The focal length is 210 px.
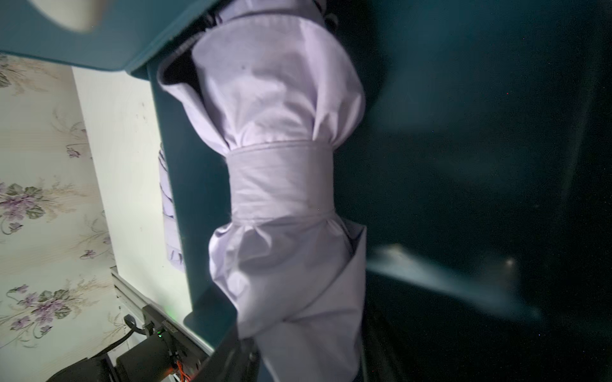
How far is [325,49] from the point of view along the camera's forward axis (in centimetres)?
7.1

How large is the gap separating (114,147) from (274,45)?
428 mm

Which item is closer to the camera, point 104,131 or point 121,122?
point 121,122

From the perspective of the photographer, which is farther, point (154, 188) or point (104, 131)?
point (104, 131)

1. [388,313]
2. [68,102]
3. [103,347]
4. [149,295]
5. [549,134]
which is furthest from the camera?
[103,347]

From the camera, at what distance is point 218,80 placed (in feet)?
0.25

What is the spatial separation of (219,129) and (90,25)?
51 mm

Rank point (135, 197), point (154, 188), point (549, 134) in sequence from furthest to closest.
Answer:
1. point (135, 197)
2. point (154, 188)
3. point (549, 134)

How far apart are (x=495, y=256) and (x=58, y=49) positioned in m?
0.19

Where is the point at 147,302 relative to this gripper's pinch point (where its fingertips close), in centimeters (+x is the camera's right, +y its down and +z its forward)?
(-30.0, 14.6, 30.6)

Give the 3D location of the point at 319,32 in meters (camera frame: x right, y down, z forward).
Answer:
(0.004, -0.048, 0.070)

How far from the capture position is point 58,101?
1.450ft

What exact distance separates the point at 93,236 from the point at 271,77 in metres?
0.65

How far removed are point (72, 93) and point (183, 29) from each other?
0.61m

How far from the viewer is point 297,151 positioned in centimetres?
7.5

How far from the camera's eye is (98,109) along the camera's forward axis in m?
0.37

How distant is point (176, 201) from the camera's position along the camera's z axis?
0.12 metres

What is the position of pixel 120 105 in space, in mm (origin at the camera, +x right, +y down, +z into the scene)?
(-275, -115, 314)

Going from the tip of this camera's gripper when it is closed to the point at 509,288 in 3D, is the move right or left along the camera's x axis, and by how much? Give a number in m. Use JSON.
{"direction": "right", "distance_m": 0.090}

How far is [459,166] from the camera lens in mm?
96

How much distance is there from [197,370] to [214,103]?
356 mm

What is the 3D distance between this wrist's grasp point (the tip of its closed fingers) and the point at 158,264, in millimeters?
346

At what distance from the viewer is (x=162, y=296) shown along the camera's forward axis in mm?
355

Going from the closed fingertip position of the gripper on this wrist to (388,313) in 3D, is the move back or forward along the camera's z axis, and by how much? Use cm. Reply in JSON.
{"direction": "forward", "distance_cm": 3.6}

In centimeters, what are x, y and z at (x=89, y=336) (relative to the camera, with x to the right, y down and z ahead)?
(-50.1, 31.4, 49.2)

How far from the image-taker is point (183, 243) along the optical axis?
0.424ft

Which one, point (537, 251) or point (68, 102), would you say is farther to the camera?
point (68, 102)
